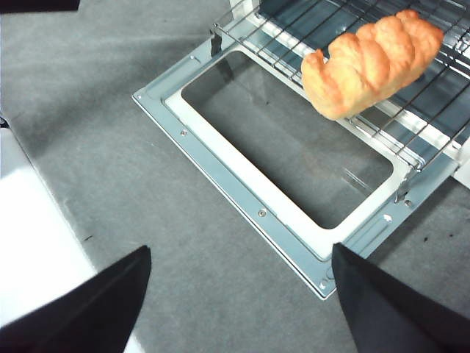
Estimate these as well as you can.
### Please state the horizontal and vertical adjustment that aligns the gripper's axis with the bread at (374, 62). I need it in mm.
right by 97 millimeters, up by 61 millimeters

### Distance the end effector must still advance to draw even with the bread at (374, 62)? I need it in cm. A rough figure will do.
roughly 15 centimeters

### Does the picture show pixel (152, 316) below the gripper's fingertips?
yes

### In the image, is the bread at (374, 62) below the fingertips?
no

